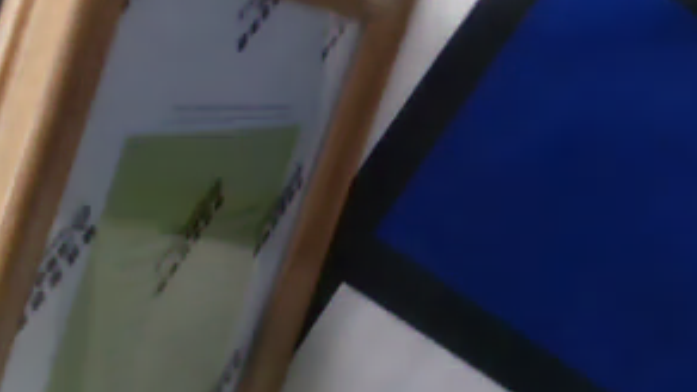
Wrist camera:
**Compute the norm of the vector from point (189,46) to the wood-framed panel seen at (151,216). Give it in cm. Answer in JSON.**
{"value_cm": 5.2}

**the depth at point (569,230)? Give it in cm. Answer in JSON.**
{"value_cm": 47.4}

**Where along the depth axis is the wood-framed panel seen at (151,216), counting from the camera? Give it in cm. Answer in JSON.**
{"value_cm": 30.6}

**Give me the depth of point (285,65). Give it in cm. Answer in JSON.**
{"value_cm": 36.6}

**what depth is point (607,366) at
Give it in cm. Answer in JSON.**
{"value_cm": 48.3}

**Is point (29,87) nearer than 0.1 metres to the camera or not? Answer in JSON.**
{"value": false}

